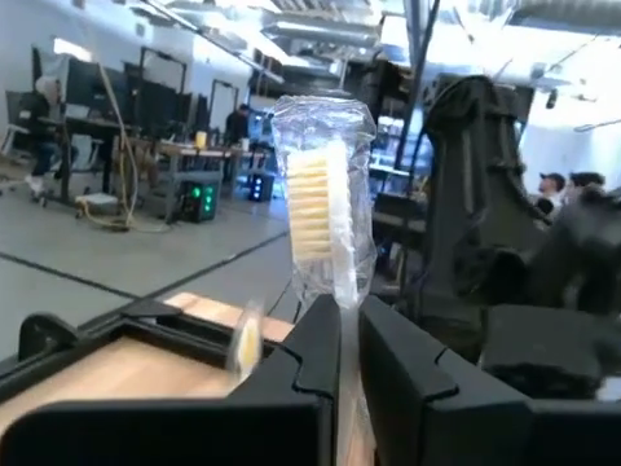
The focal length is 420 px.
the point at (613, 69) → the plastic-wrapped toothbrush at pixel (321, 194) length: 5950 mm
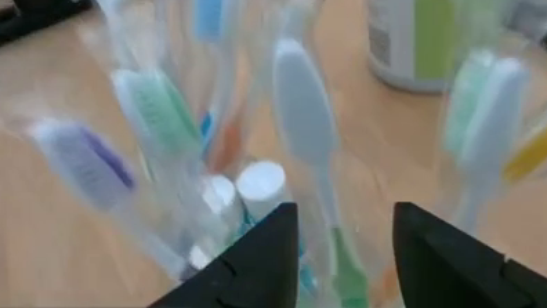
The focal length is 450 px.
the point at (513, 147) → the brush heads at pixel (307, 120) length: 52 mm
